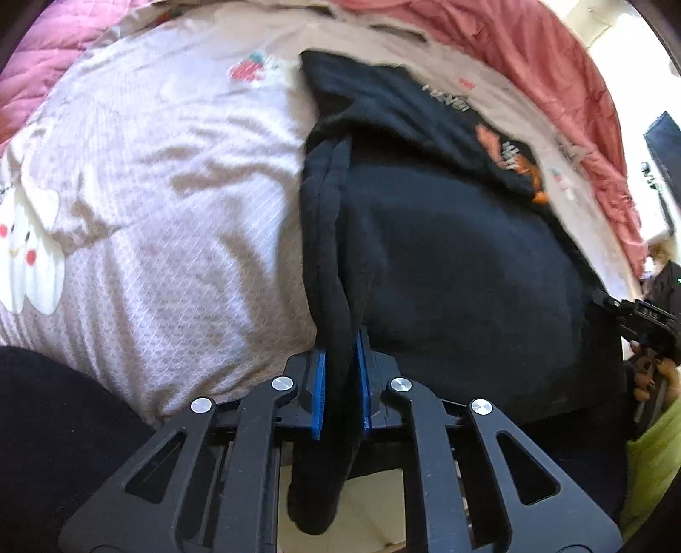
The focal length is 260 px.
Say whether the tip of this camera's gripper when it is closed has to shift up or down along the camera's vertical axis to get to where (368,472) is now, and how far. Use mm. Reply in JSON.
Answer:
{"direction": "down", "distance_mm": 75}

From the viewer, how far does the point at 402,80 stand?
9.32 inches

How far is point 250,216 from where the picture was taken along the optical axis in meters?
0.139

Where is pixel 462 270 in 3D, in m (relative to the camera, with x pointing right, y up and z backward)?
(0.080, 0.001, -0.158)

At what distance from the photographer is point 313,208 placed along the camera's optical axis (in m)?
0.133

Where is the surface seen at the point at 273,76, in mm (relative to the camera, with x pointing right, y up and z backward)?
(-69, 204, -212)

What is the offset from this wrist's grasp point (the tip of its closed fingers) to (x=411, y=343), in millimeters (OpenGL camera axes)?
(38, -4, -1)

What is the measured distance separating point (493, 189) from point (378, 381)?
24.6cm

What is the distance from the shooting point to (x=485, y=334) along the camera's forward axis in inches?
5.80

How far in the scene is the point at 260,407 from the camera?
2.56 inches

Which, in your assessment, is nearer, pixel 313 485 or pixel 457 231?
pixel 313 485

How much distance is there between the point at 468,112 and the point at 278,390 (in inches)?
16.81

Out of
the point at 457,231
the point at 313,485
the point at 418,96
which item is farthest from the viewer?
the point at 418,96

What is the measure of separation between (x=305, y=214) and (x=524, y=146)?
421 millimetres

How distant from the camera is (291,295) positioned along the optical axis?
0.439 ft

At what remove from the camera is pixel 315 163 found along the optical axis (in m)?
0.155

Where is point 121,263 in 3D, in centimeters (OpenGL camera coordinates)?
(-12.0, 0.4, -10.7)

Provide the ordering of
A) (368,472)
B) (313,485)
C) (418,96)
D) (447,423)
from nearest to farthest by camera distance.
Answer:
(447,423) → (313,485) → (368,472) → (418,96)

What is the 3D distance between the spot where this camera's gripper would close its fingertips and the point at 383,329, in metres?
0.023

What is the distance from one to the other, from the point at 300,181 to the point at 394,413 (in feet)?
0.455

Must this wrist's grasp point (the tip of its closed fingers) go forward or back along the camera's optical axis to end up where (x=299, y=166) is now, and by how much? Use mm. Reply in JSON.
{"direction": "forward", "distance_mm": 35}

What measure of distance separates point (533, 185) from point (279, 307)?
13.12 inches

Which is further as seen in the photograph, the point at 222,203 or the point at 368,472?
the point at 222,203

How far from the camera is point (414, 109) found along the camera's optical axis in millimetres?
210

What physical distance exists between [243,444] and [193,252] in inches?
4.15

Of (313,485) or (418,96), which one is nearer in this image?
(313,485)

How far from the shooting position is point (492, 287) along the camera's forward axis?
16.4 centimetres
